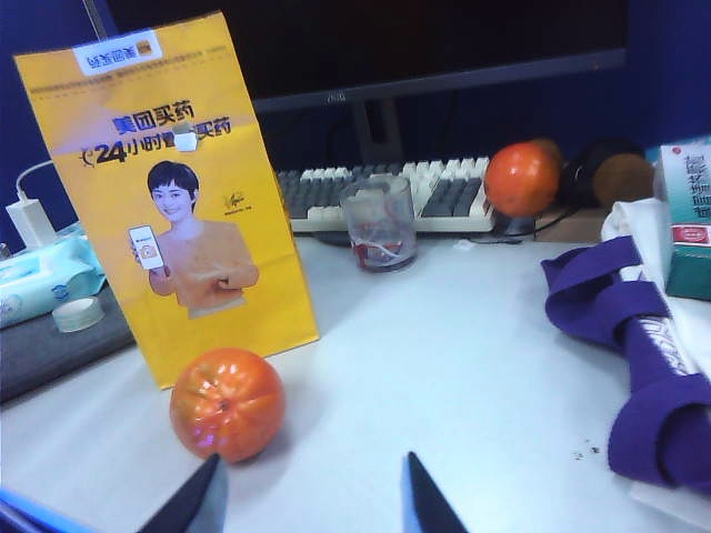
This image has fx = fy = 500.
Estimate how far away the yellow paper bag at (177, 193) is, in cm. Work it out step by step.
True span ≈ 14.8 cm
Edge pixels: (82, 224), (269, 165)
Span in the image = √((269 − 82)² + (224 − 165)²) = 196 px
Depth = focal length × true span / span in the image = 500 × 14.8 / 196 = 37.8 cm
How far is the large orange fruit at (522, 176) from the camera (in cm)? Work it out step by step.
True span ≈ 7.8 cm
Edge pixels: (522, 142), (522, 215)
Span in the image = 215 − 142 = 73 px
Depth = focal length × true span / span in the image = 500 × 7.8 / 73 = 53.4 cm
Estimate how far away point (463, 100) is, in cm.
67.9
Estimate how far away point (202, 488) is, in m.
0.090
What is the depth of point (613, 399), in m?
0.348
